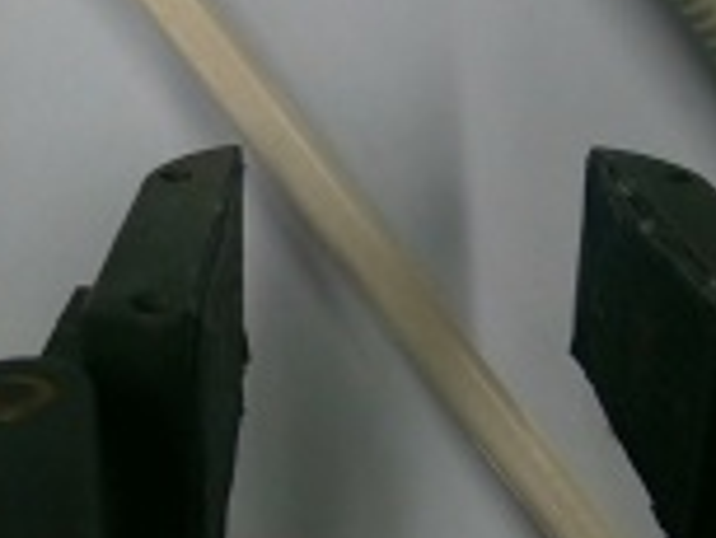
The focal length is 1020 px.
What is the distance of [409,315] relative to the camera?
0.127 m

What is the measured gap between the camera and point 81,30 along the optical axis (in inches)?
4.68

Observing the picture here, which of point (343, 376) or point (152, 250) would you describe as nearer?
point (152, 250)

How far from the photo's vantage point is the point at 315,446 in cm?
12.8

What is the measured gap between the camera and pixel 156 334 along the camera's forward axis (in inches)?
2.82

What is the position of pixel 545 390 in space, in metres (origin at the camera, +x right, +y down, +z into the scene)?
(0.023, 0.015, 0.131)

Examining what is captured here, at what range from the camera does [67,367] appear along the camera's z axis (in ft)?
0.240

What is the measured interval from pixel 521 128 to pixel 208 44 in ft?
0.132

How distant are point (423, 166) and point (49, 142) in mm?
45

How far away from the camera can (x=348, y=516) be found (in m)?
0.129

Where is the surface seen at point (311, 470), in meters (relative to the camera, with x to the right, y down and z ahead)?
(-0.006, 0.024, 0.128)

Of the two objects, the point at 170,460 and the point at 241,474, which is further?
the point at 241,474

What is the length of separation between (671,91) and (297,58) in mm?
48

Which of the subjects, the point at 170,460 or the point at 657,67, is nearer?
the point at 170,460

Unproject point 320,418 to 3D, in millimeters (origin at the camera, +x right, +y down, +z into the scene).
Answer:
(-5, 18, 127)

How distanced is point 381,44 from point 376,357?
39 mm

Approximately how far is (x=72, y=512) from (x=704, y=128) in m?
0.098

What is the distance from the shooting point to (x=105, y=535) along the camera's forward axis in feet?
0.202

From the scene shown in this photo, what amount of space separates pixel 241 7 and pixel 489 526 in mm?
71

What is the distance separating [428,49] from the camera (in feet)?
0.408

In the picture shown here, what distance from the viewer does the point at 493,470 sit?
131 millimetres
